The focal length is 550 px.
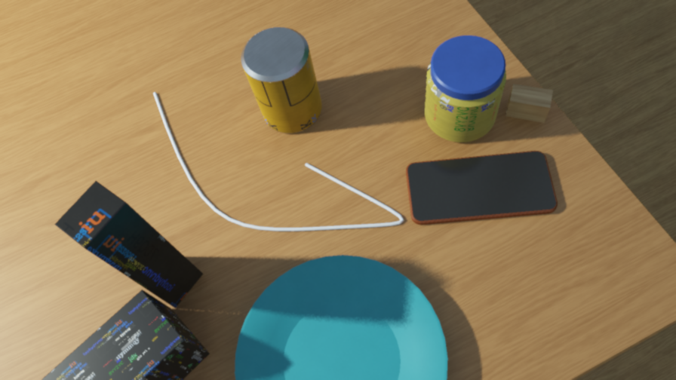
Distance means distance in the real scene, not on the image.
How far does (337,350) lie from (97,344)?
0.735 ft

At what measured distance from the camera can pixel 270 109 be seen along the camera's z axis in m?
0.627

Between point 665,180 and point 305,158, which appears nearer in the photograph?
point 305,158

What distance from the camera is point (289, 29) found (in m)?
0.599

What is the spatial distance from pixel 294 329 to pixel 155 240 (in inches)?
6.60

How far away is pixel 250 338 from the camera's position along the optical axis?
547 millimetres

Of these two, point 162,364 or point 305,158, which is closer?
point 162,364

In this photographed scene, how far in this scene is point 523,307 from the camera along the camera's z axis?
1.808 feet

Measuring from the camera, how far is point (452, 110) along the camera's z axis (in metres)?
0.582

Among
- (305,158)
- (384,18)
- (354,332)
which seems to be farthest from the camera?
(384,18)

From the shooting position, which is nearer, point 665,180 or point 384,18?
point 384,18

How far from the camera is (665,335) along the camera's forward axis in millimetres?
1410

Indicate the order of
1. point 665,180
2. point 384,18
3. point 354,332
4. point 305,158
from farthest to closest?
point 665,180
point 384,18
point 305,158
point 354,332

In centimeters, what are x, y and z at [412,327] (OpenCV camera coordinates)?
(7.3, 13.5, 54.2)

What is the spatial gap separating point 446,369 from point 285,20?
49.4cm

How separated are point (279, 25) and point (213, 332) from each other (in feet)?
1.360

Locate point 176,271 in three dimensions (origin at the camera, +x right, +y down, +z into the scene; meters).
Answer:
(-0.162, 0.082, 0.553)

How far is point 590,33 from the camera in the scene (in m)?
1.846

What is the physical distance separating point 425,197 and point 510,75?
199 millimetres

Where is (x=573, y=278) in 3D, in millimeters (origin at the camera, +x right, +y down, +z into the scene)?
(237, 89, 558)

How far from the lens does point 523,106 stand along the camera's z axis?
624mm

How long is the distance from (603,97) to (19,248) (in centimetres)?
166.2

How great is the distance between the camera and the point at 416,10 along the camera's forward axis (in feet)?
2.410
